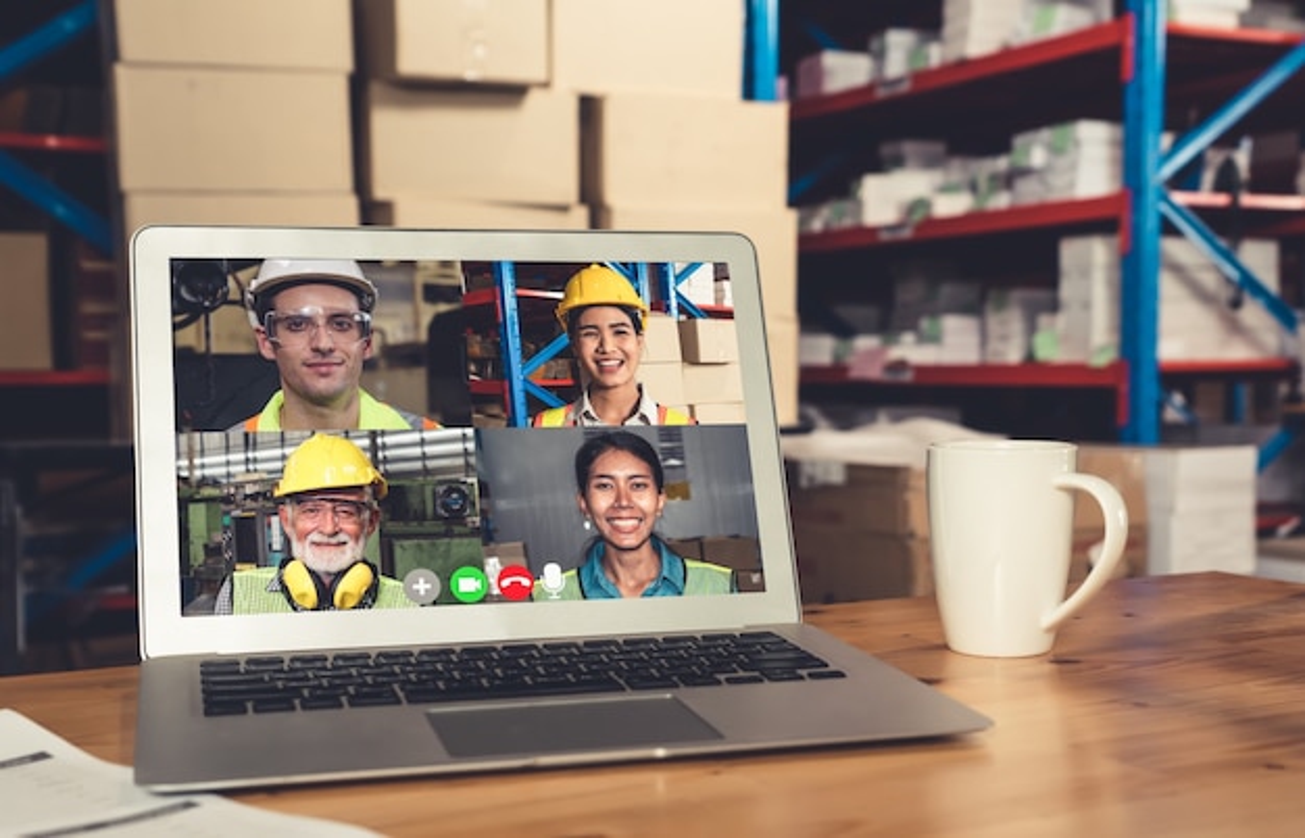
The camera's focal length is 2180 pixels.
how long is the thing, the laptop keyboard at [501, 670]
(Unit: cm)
Approximately 26.3 centimetres
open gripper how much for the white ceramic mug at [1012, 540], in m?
Approximately 0.098 metres
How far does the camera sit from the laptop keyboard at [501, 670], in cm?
Approximately 90.6 centimetres
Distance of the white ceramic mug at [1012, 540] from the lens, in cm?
Approximately 98.3 centimetres
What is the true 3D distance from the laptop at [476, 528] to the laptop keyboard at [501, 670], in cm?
Approximately 9.3 centimetres
